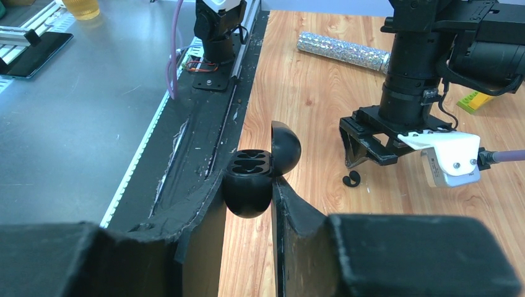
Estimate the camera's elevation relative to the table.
36.3 cm
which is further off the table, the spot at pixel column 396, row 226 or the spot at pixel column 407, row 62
the spot at pixel column 396, row 226
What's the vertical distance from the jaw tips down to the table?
23.2 cm
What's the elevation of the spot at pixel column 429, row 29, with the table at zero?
22.5 cm
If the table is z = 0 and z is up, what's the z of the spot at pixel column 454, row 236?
32.8 cm
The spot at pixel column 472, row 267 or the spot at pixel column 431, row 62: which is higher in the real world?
the spot at pixel column 472, row 267
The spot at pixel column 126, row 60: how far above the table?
0.0 cm
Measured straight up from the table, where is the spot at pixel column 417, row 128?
12.6 cm
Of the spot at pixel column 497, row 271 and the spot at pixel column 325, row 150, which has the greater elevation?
the spot at pixel column 497, row 271
